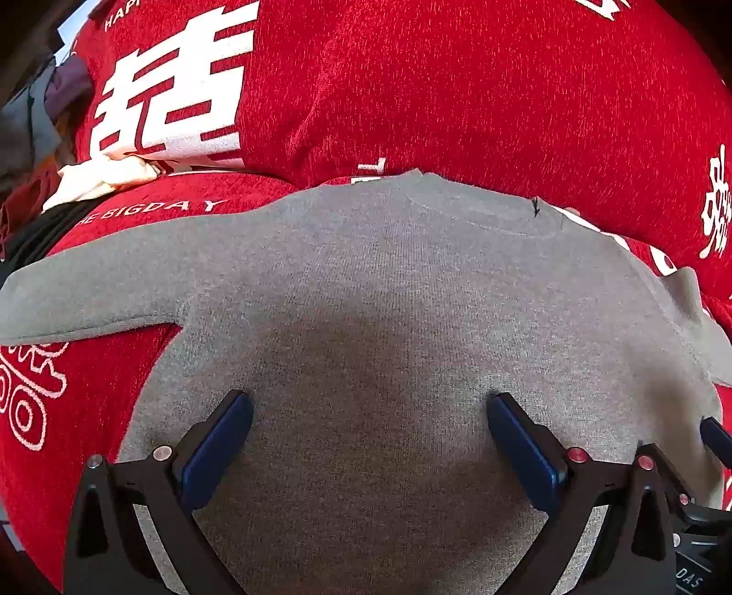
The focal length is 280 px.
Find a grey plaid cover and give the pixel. grey plaid cover not found
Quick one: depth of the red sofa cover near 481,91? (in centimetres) 17.8 centimetres
